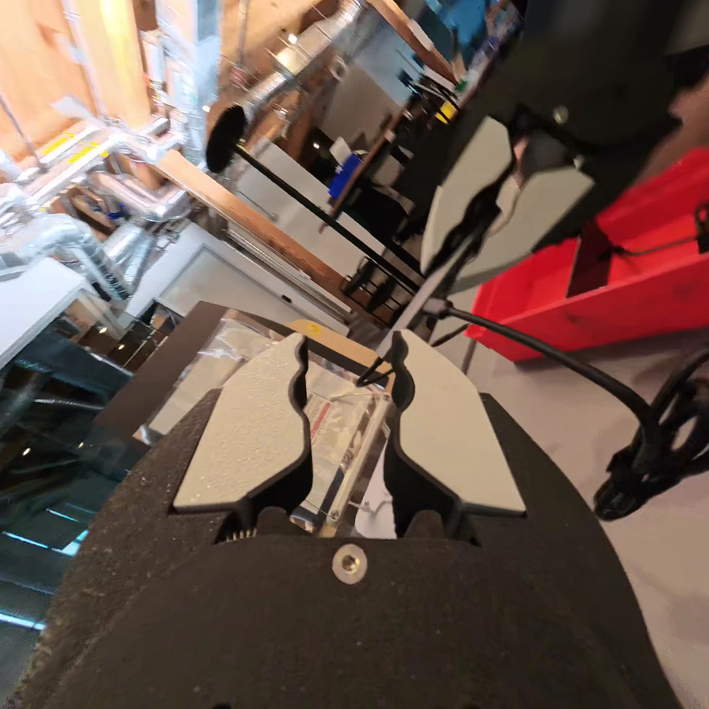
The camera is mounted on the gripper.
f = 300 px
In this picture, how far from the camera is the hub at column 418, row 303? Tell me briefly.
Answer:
Its depth is about 0.2 meters.
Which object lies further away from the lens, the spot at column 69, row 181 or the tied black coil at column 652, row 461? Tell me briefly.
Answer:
The spot at column 69, row 181 is further away.
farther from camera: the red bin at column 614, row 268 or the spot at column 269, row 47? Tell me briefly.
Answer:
Farther: the spot at column 269, row 47
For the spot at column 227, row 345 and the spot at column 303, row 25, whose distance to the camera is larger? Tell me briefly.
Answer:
The spot at column 303, row 25 is further.
